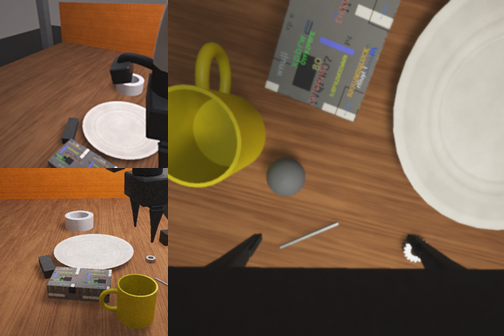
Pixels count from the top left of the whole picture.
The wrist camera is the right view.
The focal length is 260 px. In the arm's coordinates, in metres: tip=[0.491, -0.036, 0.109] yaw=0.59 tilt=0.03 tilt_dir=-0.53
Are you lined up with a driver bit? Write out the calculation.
Driver bit: pixel (309, 235)
Where the gripper would land: (332, 182)
Gap right in the picture ≈ -0.027 m
Gap up in the picture ≈ -0.062 m
Picture right, in the arm's axes = (cos(yaw), sin(yaw)) = (cos(0.59), sin(0.59)) = (0.831, 0.556)
Picture up, in the arm's axes = (-sin(yaw), cos(yaw)) = (-0.556, 0.831)
Move = gap right × picture right + gap up × picture up = -0.027 × (0.831, 0.556) + (-0.062) × (-0.556, 0.831) = (0.012, -0.067) m
New position = tip + move = (0.491, -0.036) + (0.012, -0.067) = (0.503, -0.103) m
Length of the move = √(0.012² + (-0.067)²) = 0.068 m
Lined up (within 0.02 m)? 0.068 ≥ 0.02, so no
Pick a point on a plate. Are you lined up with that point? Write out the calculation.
Plate: pixel (492, 112)
Where the gripper would land: (332, 182)
Gap right in the picture ≈ 0.162 m
Gap up in the picture ≈ 0.073 m
Picture right, in the arm's axes = (cos(yaw), sin(yaw)) = (cos(0.59), sin(0.59)) = (0.831, 0.556)
Picture up, in the arm's axes = (-sin(yaw), cos(yaw)) = (-0.556, 0.831)
Move = gap right × picture right + gap up × picture up = 0.162 × (0.831, 0.556) + 0.073 × (-0.556, 0.831) = (0.094, 0.151) m
New position = tip + move = (0.491, -0.036) + (0.094, 0.151) = (0.585, 0.115) m
Length of the move = √(0.094² + 0.151²) = 0.178 m
Lined up (within 0.02 m)? 0.178 ≥ 0.02, so no
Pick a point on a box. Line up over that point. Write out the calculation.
Box: pixel (330, 52)
Where the gripper would land: (332, 182)
Gap right in the picture ≈ -0.002 m
Gap up in the picture ≈ 0.123 m
Picture right, in the arm's axes = (cos(yaw), sin(yaw)) = (cos(0.59), sin(0.59)) = (0.831, 0.556)
Picture up, in the arm's axes = (-sin(yaw), cos(yaw)) = (-0.556, 0.831)
Move = gap right × picture right + gap up × picture up = -0.002 × (0.831, 0.556) + 0.123 × (-0.556, 0.831) = (-0.070, 0.101) m
New position = tip + move = (0.491, -0.036) + (-0.070, 0.101) = (0.421, 0.065) m
Length of the move = √((-0.070)² + 0.101²) = 0.123 m
Lined up already (within 0.02 m)? 0.123 ≥ 0.02, so no
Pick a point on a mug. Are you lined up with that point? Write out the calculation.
Mug: pixel (201, 127)
Where the gripper would land: (332, 182)
Gap right in the picture ≈ -0.136 m
Gap up in the picture ≈ 0.061 m
Picture right, in the arm's axes = (cos(yaw), sin(yaw)) = (cos(0.59), sin(0.59)) = (0.831, 0.556)
Picture up, in the arm's axes = (-sin(yaw), cos(yaw)) = (-0.556, 0.831)
Move = gap right × picture right + gap up × picture up = -0.136 × (0.831, 0.556) + 0.061 × (-0.556, 0.831) = (-0.147, -0.025) m
New position = tip + move = (0.491, -0.036) + (-0.147, -0.025) = (0.344, -0.061) m
Length of the move = √((-0.147)² + (-0.025)²) = 0.149 m
Lined up (within 0.02 m)? 0.149 ≥ 0.02, so no
